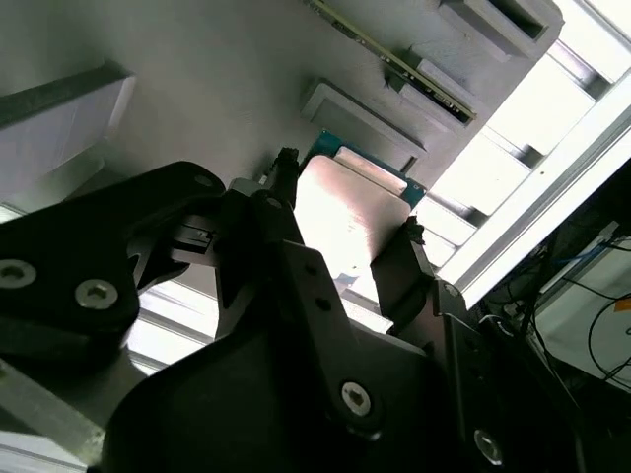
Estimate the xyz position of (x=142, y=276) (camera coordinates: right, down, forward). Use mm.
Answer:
(-43, 10, 98)

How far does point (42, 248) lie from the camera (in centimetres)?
6.6

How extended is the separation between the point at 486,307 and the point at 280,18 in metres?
1.200

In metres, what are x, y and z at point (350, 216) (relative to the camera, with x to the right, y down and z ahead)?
(0.013, -0.007, 0.143)

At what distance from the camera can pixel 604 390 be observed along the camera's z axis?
145.6 cm

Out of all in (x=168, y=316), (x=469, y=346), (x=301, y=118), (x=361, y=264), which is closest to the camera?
(x=469, y=346)

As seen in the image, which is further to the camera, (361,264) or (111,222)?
(361,264)

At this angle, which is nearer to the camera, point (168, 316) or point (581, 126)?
point (581, 126)

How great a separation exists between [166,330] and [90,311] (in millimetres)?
207

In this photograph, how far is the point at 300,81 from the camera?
0.167m

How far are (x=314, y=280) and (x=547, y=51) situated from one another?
15.9 cm

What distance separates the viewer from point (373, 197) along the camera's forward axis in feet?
0.457

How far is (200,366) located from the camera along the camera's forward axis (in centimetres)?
6.4

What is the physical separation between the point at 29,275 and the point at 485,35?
16.9 centimetres

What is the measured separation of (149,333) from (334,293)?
0.685 ft

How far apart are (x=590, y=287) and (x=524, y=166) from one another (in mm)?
1187

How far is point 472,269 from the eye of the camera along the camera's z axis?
0.752ft

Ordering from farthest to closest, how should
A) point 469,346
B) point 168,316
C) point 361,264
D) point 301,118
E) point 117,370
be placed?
point 168,316
point 301,118
point 361,264
point 469,346
point 117,370

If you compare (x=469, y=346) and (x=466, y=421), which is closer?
(x=466, y=421)

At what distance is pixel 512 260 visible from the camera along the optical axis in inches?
8.85

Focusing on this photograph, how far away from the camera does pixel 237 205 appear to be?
110 millimetres

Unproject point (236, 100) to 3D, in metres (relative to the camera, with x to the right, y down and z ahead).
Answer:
(-0.034, -0.059, 0.171)

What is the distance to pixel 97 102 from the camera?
0.486ft
